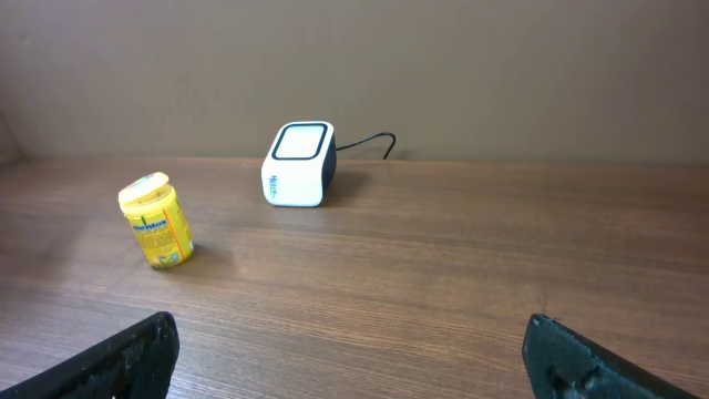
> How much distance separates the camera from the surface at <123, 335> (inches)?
3.0
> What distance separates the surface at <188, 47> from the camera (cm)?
64.4
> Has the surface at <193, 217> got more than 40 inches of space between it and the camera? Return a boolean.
false
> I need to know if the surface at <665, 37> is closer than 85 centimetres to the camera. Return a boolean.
true
